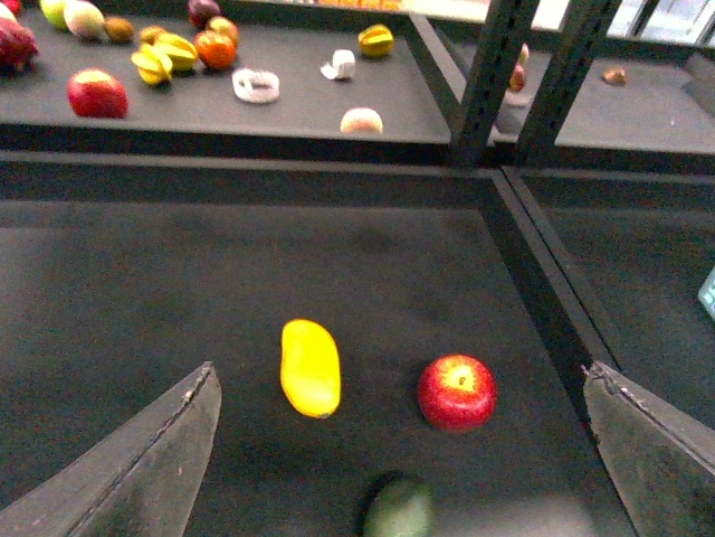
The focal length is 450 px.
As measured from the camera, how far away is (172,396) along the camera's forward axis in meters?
0.085

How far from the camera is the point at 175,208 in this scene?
670mm

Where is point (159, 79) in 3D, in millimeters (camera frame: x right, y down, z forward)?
(-414, -404, 920)

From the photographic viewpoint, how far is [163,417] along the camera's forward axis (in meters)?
0.079

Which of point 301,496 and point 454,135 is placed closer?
point 301,496

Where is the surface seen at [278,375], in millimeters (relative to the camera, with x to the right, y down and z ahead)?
(-89, 114, 502)

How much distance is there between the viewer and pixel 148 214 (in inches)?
25.80

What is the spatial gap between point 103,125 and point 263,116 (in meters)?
0.300

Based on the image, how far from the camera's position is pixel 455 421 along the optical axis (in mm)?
443

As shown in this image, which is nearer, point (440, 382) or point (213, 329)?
point (440, 382)

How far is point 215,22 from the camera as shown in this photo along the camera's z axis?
1.041 metres

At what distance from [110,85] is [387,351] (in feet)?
2.214

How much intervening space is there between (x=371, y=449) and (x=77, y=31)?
1129 mm

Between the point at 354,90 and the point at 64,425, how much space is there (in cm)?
85.8

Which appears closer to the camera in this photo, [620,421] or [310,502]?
[620,421]

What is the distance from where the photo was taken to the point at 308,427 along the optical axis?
466mm

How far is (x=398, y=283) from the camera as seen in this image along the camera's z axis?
0.621 m

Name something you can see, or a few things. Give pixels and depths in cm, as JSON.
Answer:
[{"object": "dark upright post", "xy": [486, 79], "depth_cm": 63.6}, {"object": "red apple", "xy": [457, 392], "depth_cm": 44.5}, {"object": "mango", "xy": [311, 367], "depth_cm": 45.7}, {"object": "green fruit", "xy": [399, 509], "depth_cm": 37.9}]
